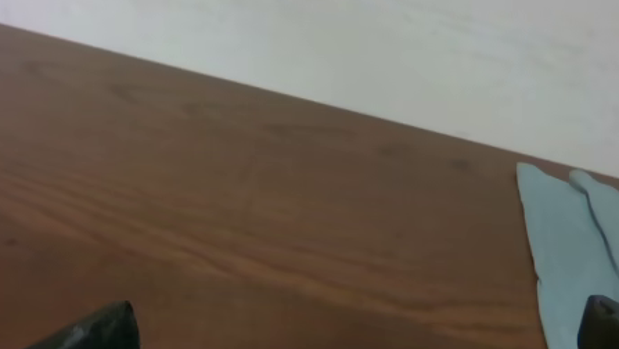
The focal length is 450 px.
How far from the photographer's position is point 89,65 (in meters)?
0.60

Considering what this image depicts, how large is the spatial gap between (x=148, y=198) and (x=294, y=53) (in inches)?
11.60

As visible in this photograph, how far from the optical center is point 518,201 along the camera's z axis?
487 millimetres

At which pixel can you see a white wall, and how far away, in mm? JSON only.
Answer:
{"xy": [400, 21], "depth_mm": 545}

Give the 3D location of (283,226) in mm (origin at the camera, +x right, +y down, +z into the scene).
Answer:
(-21, 44, 388)

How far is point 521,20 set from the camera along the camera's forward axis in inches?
20.25

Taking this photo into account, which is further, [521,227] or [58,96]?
[58,96]

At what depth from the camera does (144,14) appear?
24.25 inches

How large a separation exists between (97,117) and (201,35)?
19.0 centimetres

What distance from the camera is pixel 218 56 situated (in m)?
0.62

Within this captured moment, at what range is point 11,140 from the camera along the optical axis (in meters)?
0.43

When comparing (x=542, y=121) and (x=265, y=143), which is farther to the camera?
(x=542, y=121)

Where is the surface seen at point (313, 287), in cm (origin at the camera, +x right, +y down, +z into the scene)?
(0.4, 8.3, 33.4)

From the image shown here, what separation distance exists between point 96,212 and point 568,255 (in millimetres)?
421

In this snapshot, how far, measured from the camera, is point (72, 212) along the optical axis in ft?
1.20

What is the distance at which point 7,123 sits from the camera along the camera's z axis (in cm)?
45.5

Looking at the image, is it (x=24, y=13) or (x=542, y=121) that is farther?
(x=24, y=13)

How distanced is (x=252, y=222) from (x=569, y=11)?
43.9 cm
